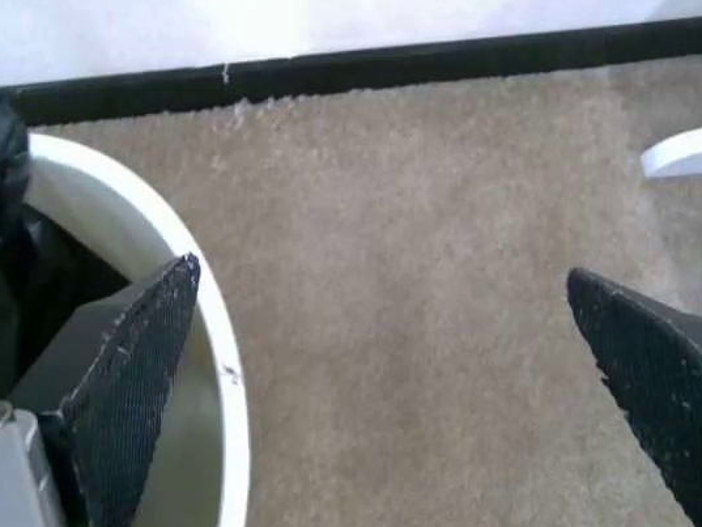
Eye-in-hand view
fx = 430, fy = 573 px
> Can you measure the point at (x=510, y=183) to the point at (x=676, y=246)? (in mm) Tell me briefly.
approx 211 millimetres
> How much distance separates the camera from the point at (x=331, y=479)? (in mm) Answer in a sentence.
Its depth is about 444 millimetres.
> Does the point at (x=510, y=183) fall at a range of less than 300 millimetres from the camera? Answer yes or no.
No
> I need to know which of the point at (x=569, y=479) and the point at (x=676, y=246) is farther from the camera. Answer in a sentence.
The point at (x=676, y=246) is farther.
> Compute the depth of the point at (x=446, y=443) in camera coordinates. (in mm) Answer in a sentence.
I'd say 463 millimetres.
